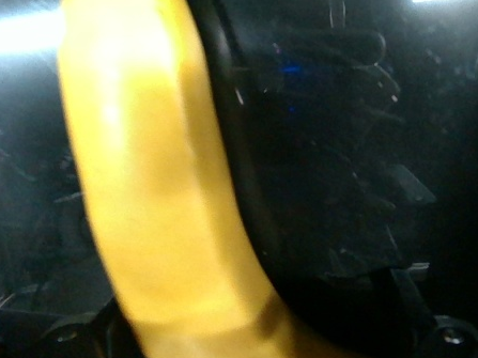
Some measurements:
Query: Tell me how to nudge the arm so it's aiming right at the banana @ (156, 198). (Unit: centimeters)
Result: About 2.4 cm left and 5.3 cm up.
Query: How far off is the banana @ (156, 198) from whoever took this picture in centimeters?
Result: 10.0 cm.
